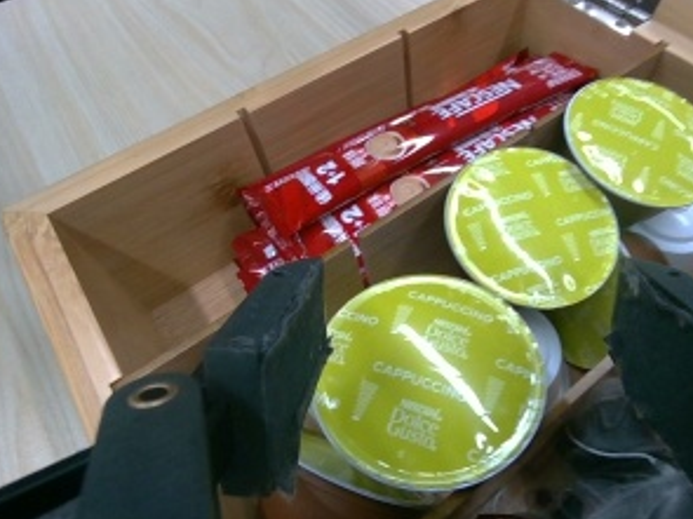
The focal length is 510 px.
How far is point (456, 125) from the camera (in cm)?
19.3
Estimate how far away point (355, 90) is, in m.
0.199
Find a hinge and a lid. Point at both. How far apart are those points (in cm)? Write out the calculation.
Hinge: at (621, 3), depth ≈ 20.5 cm
Lid: at (529, 217), depth ≈ 15.0 cm
Gap in the image plane ≈ 10.3 cm
Depth gap = 20.5 - 15.0 = 5.5 cm
Straight-line distance = √(gap in the image plane² + depth gap²) = √(10.3² + 5.5²) = 11.7 cm
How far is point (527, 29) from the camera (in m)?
0.237
